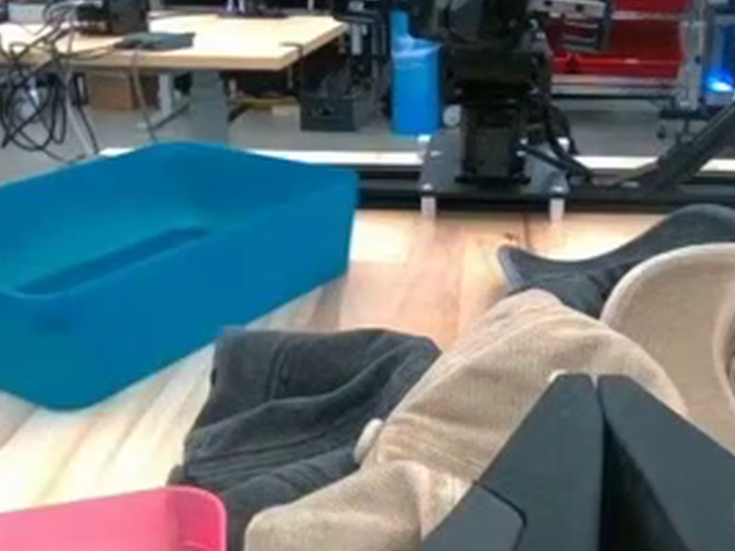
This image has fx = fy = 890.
In camera coordinates, the surface at x=711, y=486 has a depth of 7 cm.
Between the surface at x=254, y=117 and the surface at x=645, y=166, the distance is 204 cm.
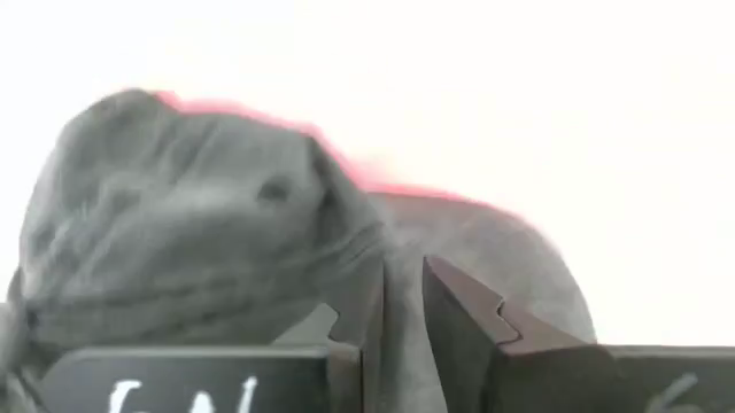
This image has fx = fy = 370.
In camera coordinates, the surface at x=386, y=139 has a depth of 22 cm.
Between the surface at x=637, y=147 and the surface at x=165, y=250, the distance is 31 cm.
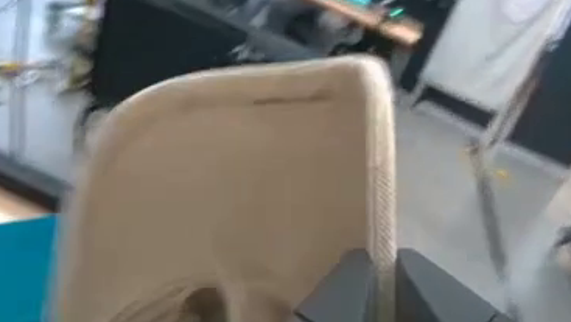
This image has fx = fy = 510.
In camera coordinates, the surface at x=100, y=240 has a depth of 15 cm.
Between the surface at x=266, y=260 and the surface at x=100, y=240, the distance is 5 cm.
